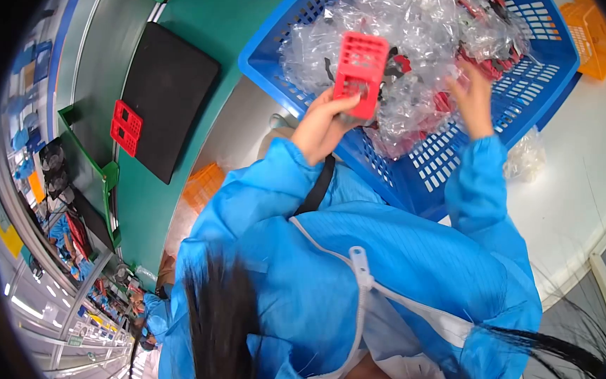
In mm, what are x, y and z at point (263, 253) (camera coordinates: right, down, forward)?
(-37, 58, 192)

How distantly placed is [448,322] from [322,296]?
0.084m

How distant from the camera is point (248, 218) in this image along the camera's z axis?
0.923ft

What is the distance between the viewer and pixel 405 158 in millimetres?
573

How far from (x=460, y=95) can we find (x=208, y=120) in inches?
19.62

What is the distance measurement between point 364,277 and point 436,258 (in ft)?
0.248

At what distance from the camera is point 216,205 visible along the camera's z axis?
0.984 ft

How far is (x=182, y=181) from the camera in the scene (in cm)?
53.9

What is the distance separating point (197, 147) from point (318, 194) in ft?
1.091

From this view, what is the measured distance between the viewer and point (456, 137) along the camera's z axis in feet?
1.437

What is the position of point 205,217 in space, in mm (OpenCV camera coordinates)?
(-146, 40, 298)

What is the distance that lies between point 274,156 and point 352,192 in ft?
0.479

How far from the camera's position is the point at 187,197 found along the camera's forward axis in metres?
1.038

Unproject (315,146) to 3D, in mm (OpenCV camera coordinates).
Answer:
(17, -59, 294)

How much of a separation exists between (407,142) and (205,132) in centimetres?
55.0

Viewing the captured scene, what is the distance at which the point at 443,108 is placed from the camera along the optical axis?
0.491m

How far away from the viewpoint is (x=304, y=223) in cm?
24.3

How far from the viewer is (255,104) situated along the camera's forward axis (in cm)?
96.8
